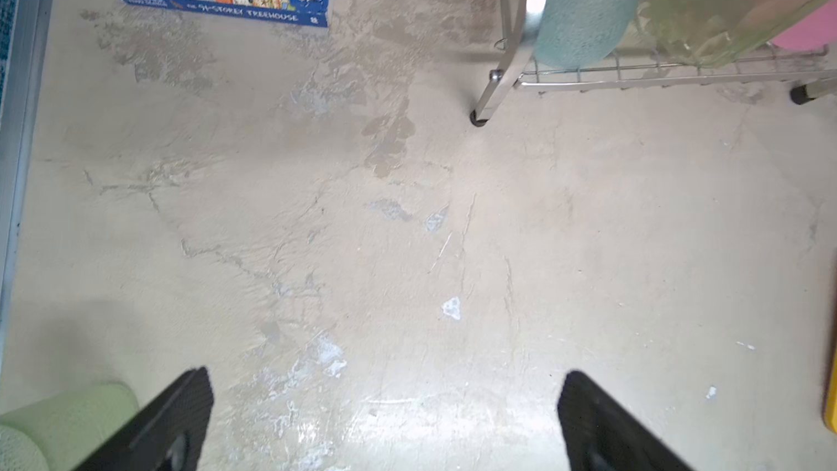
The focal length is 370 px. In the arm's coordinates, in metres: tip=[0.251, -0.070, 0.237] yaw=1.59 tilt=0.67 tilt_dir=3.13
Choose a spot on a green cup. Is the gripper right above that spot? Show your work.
Green cup: at (16, 440)
Going straight down, the gripper lands at: (373, 301)
Gap right in the image: about -0.200 m
Gap up in the image: about -0.059 m
Image right, in the arm's axes = (cos(yaw), sin(yaw)) = (cos(1.59), sin(1.59)) = (-0.019, 1.000)
Image up, in the arm's axes = (-sin(yaw), cos(yaw)) = (-1.000, -0.019)
Move = gap right * image right + gap up * image up = -0.200 * (-0.019, 1.000) + (-0.059) * (-1.000, -0.019) = (0.063, -0.199) m
Goal = tip + move = (0.251, -0.070) + (0.063, -0.199) = (0.314, -0.269) m
Length of the move = sqrt(0.063^2 + (-0.199)^2) = 0.209 m
Lined up (within 0.02 m)? 0.209 >= 0.02, so no
